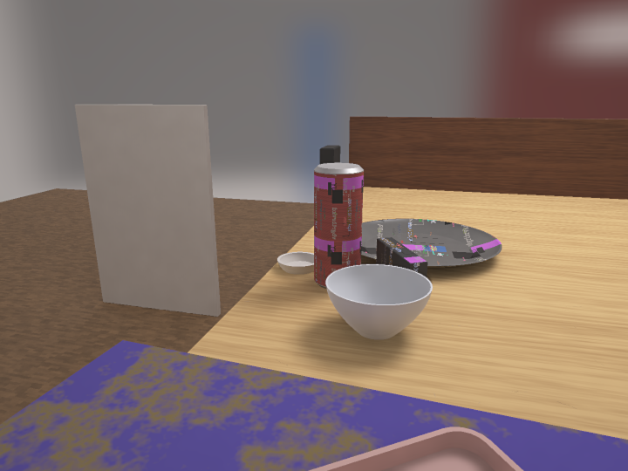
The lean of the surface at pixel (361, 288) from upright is 31 degrees.
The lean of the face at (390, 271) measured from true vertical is 14 degrees.
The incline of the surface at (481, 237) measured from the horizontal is 24 degrees.
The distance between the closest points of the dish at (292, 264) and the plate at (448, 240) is 4.1 cm.
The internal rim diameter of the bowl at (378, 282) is 9.0 cm.
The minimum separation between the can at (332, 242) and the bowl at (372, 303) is 4.4 cm.
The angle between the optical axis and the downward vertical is 73 degrees.
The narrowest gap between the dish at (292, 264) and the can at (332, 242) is 1.0 cm.
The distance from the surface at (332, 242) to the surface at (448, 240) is 25.1 cm.
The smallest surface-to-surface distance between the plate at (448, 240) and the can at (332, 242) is 2.8 cm.
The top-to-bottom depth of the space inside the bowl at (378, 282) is 4.4 cm.
